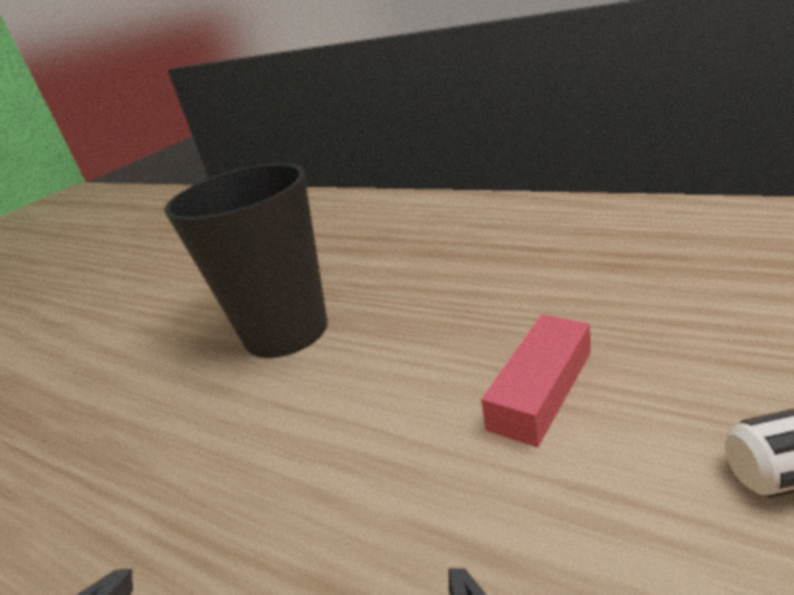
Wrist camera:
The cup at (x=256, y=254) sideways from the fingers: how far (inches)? left: 2.1
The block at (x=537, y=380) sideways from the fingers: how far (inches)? right: 3.5
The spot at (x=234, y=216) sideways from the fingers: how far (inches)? left: 2.4
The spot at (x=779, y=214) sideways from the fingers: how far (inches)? right: 11.5
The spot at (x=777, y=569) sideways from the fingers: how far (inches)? right: 6.0
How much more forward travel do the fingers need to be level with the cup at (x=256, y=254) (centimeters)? 20.0
